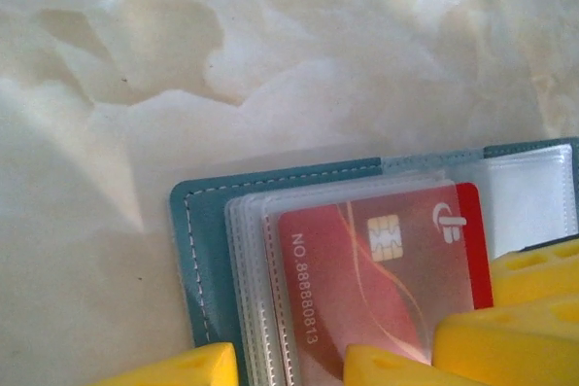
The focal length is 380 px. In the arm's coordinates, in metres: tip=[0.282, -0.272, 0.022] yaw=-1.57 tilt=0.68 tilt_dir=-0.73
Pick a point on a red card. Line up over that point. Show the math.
Red card: at (379, 267)
Spot straight below the gripper: (288, 362)
Offset right in the image ≈ 0.022 m
Offset up in the image ≈ 0.023 m
Image right, in the arm's axes = (cos(yaw), sin(yaw)) = (cos(-1.57), sin(-1.57)) = (0.001, -1.000)
Image up, in the arm's axes = (-sin(yaw), cos(yaw)) = (1.000, 0.001)
Move = offset right × image right + offset up × image up = 0.022 × (0.001, -1.000) + 0.023 × (1.000, 0.001) = (0.023, -0.022) m
New position = tip + move = (0.282, -0.272) + (0.023, -0.022) = (0.305, -0.294) m
Length of the move = √(0.023² + (-0.022)²) = 0.032 m
Lined up before moving (within 0.02 m)? 0.032 ≥ 0.02, so no
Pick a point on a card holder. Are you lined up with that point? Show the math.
Card holder: at (199, 200)
Spot straight below the gripper: (288, 362)
Offset right in the image ≈ -0.021 m
Offset up in the image ≈ 0.040 m
Image right, in the arm's axes = (cos(yaw), sin(yaw)) = (cos(-1.57), sin(-1.57)) = (0.001, -1.000)
Image up, in the arm's axes = (-sin(yaw), cos(yaw)) = (1.000, 0.001)
Move = offset right × image right + offset up × image up = -0.021 × (0.001, -1.000) + 0.040 × (1.000, 0.001) = (0.040, 0.021) m
New position = tip + move = (0.282, -0.272) + (0.040, 0.021) = (0.322, -0.251) m
Length of the move = √(0.040² + 0.021²) = 0.045 m
Lined up (within 0.02 m)? 0.045 ≥ 0.02, so no
